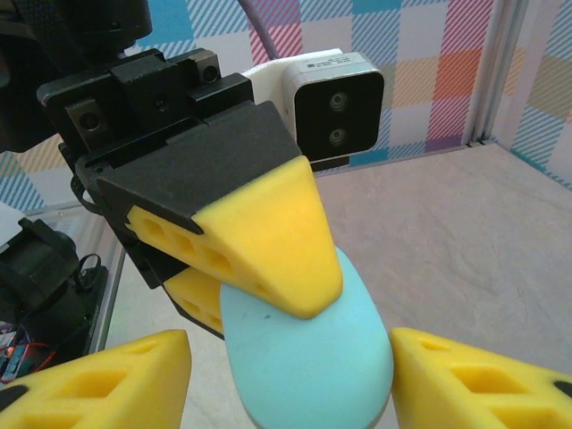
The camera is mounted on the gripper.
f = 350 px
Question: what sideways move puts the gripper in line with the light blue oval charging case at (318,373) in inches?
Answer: right: 0.3

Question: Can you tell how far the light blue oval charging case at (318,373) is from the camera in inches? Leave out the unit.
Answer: 3.1

